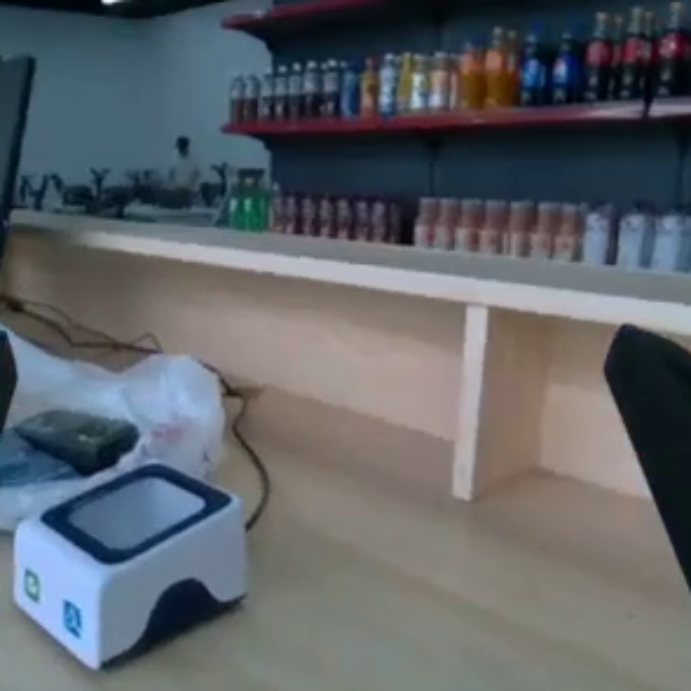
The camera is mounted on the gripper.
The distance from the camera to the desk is 435 mm.
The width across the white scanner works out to 141 mm.
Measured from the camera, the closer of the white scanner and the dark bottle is the white scanner.
